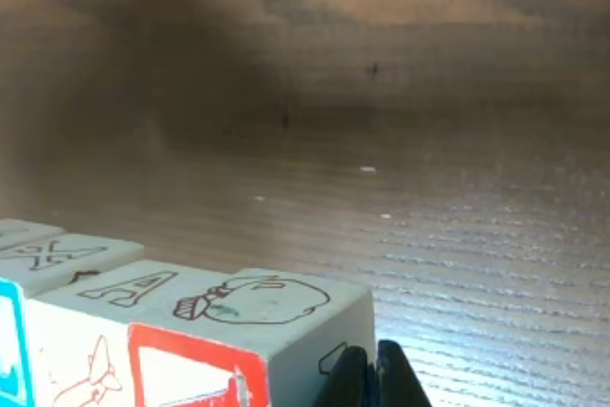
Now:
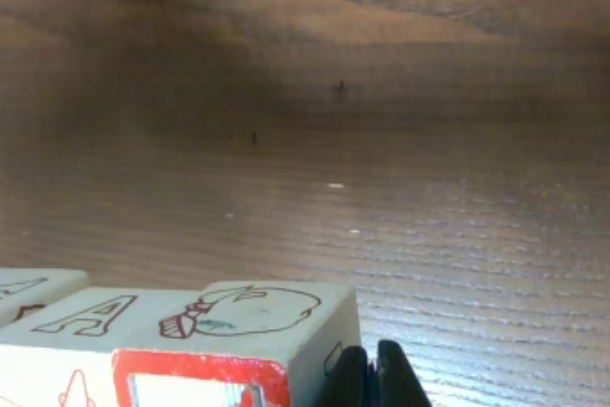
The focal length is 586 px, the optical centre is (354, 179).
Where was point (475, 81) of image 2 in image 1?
[514, 64]
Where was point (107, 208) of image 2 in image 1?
[136, 188]
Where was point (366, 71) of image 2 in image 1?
[400, 52]
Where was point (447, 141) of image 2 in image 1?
[483, 125]
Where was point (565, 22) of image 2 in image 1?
out of view
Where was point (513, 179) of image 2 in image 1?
[552, 165]
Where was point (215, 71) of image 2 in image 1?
[245, 51]
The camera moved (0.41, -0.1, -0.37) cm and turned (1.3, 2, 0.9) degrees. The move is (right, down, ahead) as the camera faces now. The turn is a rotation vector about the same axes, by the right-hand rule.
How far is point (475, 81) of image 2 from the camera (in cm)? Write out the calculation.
Same point in image 1: (514, 64)
Lens distortion: small
Without the rotation = (514, 64) rotated by (-1.3, -2, -0.9) degrees = (490, 76)
Parallax in x = 490 − 475 = 15 px
Pixels from centre = 490 − 354 = 136 px
Depth = (focal length × move right − pixels from centre × move ahead) / parallax = (586 × 0.41 − 136 × (-0.37)) / 15 = (240.26 − (-50.32)) / 15 = 290.58 / 15 = 19.4 cm
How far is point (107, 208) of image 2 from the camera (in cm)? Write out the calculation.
Same point in image 1: (136, 188)
Lens distortion: small
Without the rotation = (136, 188) rotated by (-1.3, -2, -0.9) degrees = (113, 205)
Parallax in x = 113 − 107 = 6 px, too small to triangulate
Depth by eye ≈ 24.0 cm
